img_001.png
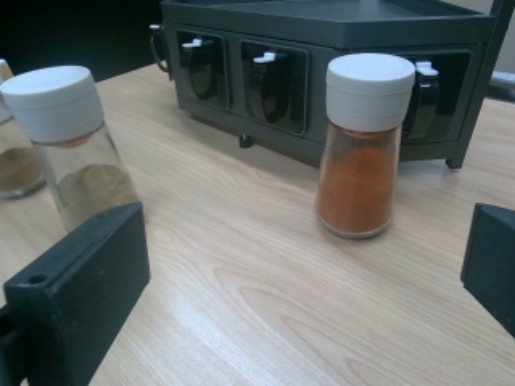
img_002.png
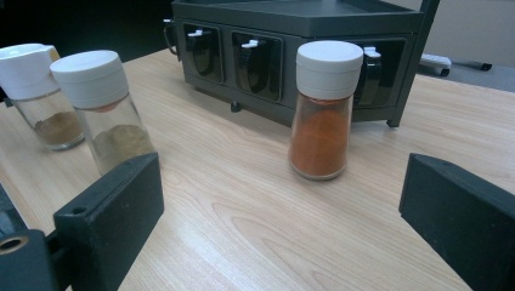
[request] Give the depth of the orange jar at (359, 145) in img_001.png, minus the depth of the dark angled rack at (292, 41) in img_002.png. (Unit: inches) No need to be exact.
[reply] -2 inches
